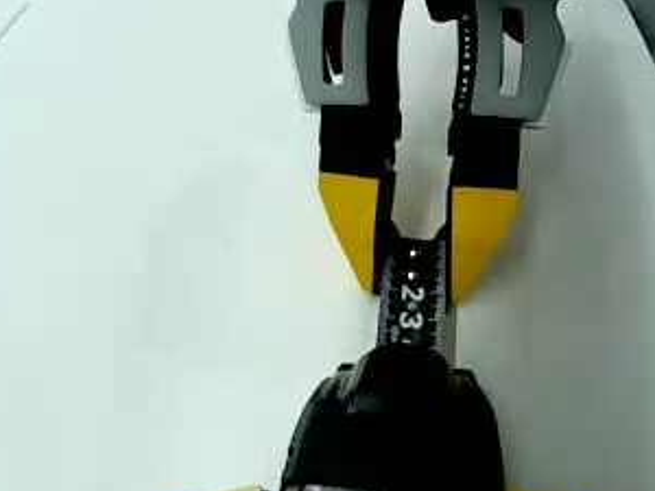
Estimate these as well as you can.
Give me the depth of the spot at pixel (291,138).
223 millimeters
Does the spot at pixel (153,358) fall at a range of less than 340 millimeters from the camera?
yes
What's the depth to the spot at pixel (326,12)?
137 millimeters
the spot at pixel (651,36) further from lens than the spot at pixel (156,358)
yes
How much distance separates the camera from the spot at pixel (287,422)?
160 millimeters
